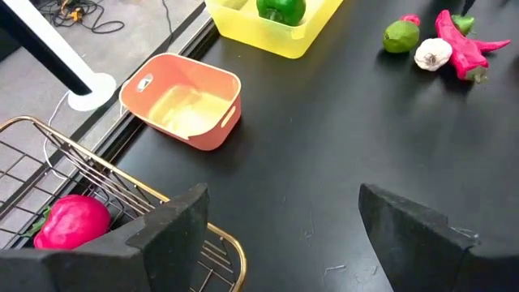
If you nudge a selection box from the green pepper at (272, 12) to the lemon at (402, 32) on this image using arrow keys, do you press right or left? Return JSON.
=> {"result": "right"}
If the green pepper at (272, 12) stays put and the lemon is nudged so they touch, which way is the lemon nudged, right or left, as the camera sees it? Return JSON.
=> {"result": "left"}
